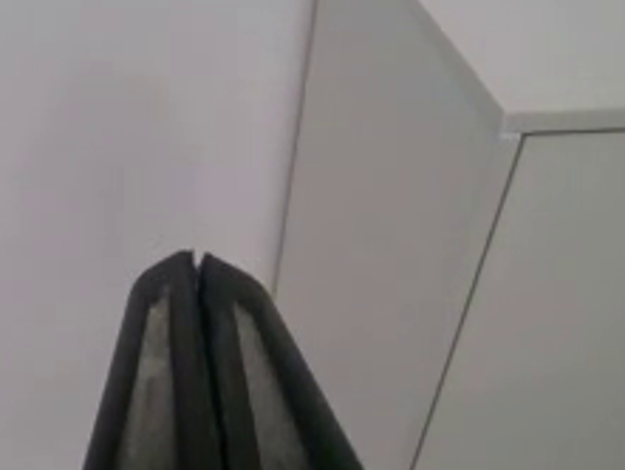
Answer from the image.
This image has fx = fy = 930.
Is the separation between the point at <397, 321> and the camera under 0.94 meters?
yep

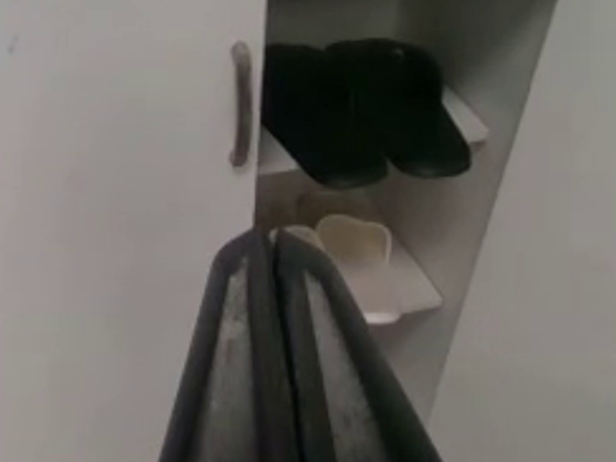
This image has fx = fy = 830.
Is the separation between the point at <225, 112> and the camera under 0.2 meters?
nope

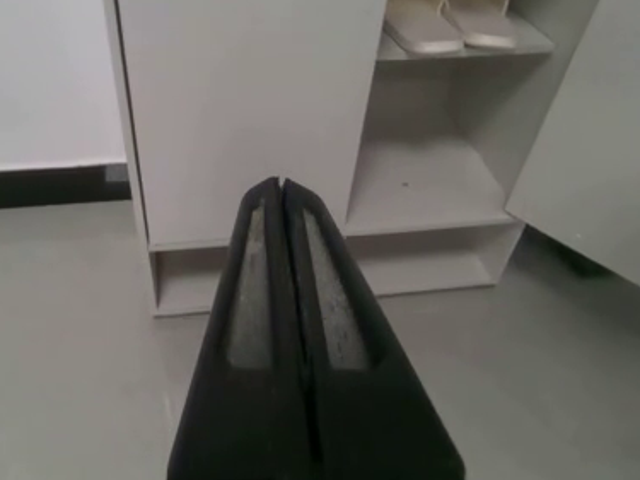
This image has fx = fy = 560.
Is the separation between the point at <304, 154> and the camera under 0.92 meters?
yep

